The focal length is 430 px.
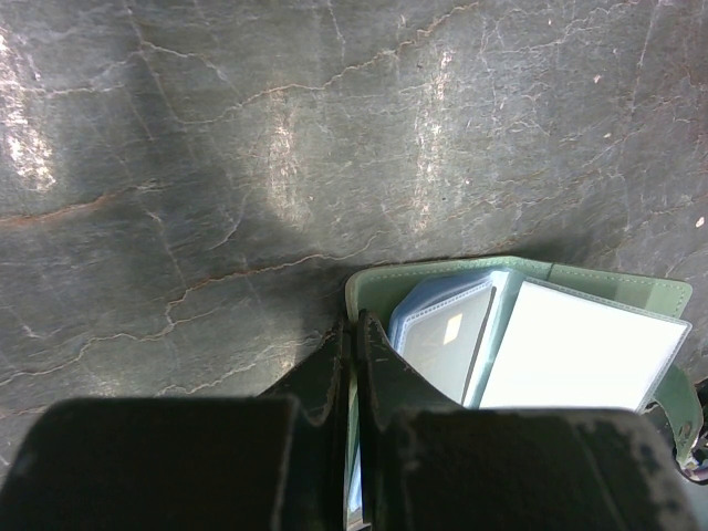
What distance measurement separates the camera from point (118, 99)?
0.322 ft

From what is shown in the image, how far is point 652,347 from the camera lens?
0.544 ft

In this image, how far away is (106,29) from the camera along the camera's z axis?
0.092 meters

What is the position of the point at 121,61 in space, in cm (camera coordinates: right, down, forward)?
(-5.3, -4.6, 9.5)

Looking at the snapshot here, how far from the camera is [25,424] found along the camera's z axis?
122 millimetres

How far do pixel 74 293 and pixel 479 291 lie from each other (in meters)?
0.133

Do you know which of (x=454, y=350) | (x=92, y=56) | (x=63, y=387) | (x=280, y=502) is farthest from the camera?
(x=454, y=350)

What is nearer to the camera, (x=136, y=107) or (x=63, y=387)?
(x=136, y=107)

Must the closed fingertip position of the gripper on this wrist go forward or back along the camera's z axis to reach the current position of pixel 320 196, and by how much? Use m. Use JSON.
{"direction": "back", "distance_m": 0.018}

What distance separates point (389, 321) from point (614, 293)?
108 millimetres

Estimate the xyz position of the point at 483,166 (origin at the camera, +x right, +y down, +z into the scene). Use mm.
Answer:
(44, -36, 153)

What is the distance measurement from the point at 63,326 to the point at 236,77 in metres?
0.080

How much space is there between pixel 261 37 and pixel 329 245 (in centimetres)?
6.2

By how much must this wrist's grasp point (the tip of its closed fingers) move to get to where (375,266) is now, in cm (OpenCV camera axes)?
(0.7, -2.0, 0.3)

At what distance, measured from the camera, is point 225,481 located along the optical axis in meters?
0.030

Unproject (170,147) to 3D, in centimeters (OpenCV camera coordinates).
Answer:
(-4.7, -3.0, 10.7)

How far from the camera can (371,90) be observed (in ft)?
0.405

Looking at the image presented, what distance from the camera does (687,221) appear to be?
9.16 inches

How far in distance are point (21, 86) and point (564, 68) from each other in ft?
0.518

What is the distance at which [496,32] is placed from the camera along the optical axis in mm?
133

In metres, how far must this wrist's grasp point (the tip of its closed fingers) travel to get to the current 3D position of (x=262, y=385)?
0.040

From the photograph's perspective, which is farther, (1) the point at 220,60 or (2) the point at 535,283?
(2) the point at 535,283

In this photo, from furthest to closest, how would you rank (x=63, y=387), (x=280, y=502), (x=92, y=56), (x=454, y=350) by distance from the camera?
(x=454, y=350) > (x=63, y=387) > (x=92, y=56) > (x=280, y=502)

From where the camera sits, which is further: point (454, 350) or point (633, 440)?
point (454, 350)

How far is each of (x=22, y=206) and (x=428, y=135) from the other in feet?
0.363

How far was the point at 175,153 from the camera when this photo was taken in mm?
108

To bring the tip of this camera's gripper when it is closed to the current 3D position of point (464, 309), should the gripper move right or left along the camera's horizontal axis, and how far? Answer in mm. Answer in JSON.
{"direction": "right", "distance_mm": 41}
